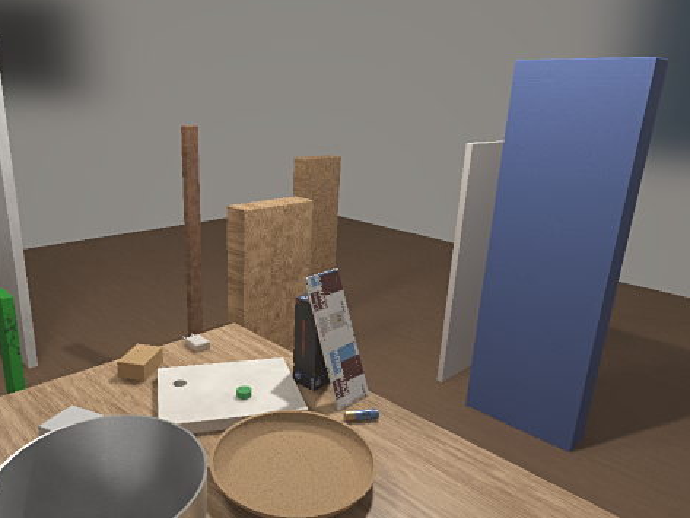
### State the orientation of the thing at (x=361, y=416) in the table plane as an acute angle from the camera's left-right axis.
About 15 degrees

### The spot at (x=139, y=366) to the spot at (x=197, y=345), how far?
About 13.3 cm

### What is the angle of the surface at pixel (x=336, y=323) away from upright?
About 23 degrees

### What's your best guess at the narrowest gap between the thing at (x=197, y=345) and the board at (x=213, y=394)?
About 8.3 cm

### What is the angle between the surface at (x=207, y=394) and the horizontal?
About 0 degrees

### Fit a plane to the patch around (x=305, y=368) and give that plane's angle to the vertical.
About 0 degrees

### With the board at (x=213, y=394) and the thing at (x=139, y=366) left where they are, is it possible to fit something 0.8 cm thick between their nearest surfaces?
Yes

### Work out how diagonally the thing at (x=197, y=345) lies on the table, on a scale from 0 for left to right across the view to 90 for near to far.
About 45 degrees

